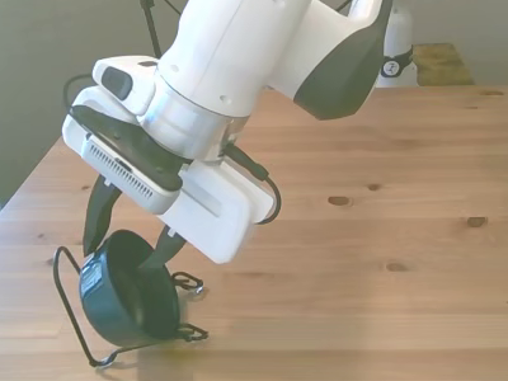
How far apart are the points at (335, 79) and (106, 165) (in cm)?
22.0
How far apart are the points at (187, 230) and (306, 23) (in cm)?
20.9
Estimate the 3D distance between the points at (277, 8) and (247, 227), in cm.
18.4
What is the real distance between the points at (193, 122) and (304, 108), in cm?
12.4
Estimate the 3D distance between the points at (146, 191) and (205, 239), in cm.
6.8
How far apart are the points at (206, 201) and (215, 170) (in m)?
0.030
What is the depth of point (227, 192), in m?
0.409
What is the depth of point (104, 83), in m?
0.413
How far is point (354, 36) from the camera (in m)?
0.454
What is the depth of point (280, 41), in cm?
37.5
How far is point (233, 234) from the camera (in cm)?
41.5
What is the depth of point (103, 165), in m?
0.447
